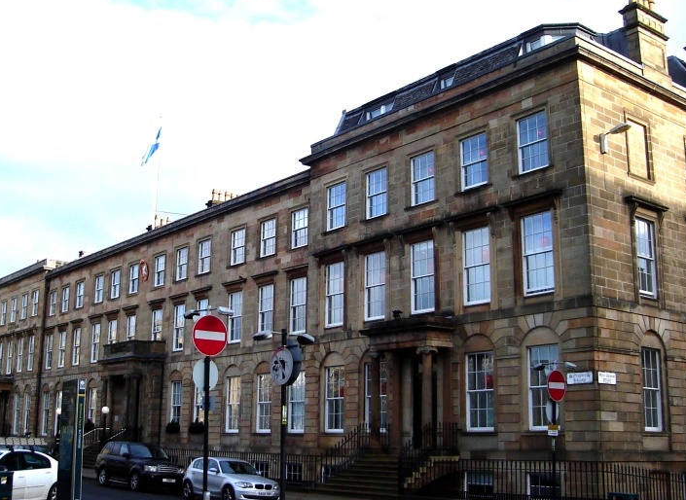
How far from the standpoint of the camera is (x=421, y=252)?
29391 millimetres

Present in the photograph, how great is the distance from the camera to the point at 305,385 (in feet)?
112

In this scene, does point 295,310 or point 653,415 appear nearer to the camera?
point 653,415

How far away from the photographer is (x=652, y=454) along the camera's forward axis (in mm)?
24308

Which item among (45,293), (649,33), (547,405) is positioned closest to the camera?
(547,405)

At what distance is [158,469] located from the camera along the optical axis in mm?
29113

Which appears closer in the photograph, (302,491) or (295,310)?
(302,491)

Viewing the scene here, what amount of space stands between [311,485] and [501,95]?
14843mm

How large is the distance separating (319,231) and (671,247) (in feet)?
44.5

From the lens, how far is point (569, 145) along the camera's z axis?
25049mm

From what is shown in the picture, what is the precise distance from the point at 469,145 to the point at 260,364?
576 inches

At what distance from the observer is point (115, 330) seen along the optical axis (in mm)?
50053

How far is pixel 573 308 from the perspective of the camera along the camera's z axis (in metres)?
24.1

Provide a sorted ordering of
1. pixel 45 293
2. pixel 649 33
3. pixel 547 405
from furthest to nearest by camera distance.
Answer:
pixel 45 293
pixel 649 33
pixel 547 405

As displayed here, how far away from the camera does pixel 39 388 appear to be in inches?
2272

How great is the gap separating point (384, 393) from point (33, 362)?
124ft

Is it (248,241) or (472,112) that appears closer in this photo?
(472,112)

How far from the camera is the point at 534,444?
24.6m

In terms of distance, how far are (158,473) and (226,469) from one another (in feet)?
13.4

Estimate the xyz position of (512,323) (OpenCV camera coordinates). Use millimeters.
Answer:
(5161, 2239, 25901)

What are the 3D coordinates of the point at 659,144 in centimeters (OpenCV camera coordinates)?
(1018, -340, 2733)

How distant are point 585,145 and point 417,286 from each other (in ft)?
25.5

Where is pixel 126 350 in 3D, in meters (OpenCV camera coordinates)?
(-11.52, 5.35, 45.12)
